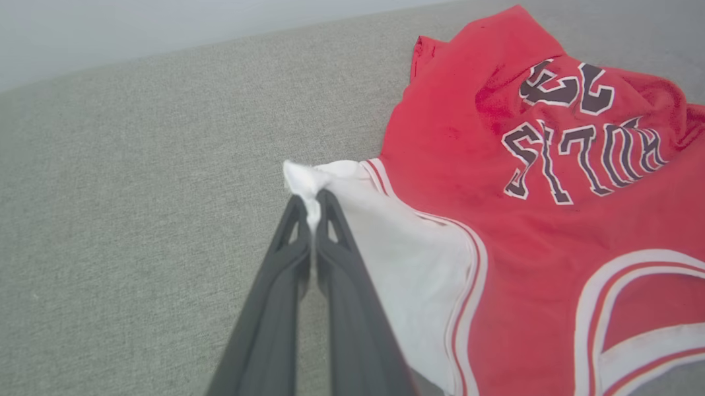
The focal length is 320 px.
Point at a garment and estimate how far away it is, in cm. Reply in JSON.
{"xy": [562, 177], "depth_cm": 24.0}
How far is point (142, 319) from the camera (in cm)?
18.9
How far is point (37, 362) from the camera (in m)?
0.176
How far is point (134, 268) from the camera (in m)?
0.206
